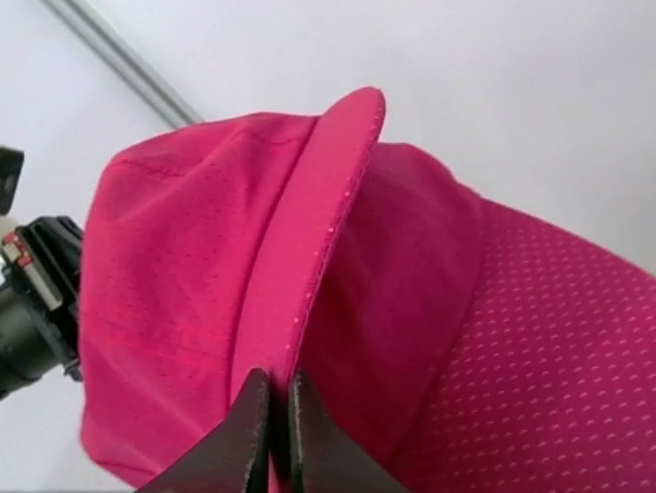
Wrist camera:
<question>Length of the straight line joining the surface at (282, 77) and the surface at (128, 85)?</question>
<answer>252 millimetres</answer>
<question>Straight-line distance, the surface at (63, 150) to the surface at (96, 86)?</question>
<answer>90 millimetres</answer>
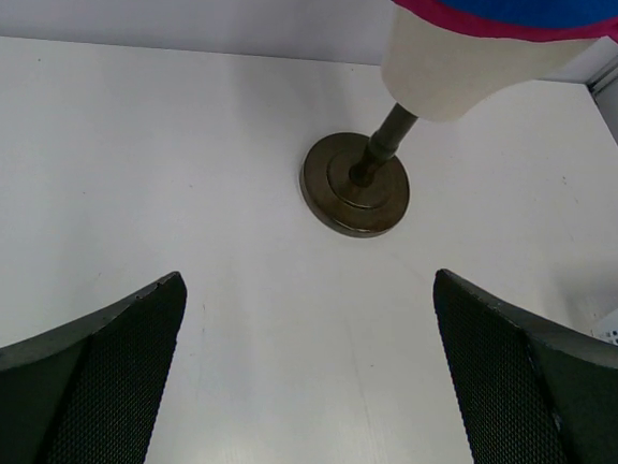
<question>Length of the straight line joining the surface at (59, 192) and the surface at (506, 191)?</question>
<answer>611 millimetres</answer>
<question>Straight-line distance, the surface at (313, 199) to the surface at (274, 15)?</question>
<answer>274 millimetres</answer>
